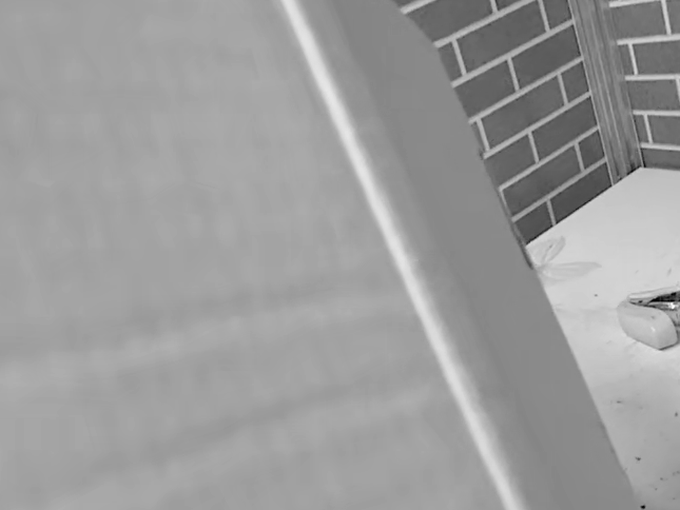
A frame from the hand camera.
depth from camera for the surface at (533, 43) Maybe 83.2 centimetres.
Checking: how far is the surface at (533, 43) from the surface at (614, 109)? Straight line: 13.3 centimetres.
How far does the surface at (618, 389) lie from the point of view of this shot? Around 49.2 centimetres.
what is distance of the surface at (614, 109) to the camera Approximately 86.4 centimetres.
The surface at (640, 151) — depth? I'd estimate 87.9 centimetres.
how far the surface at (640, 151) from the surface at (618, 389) I get 48.2 centimetres.
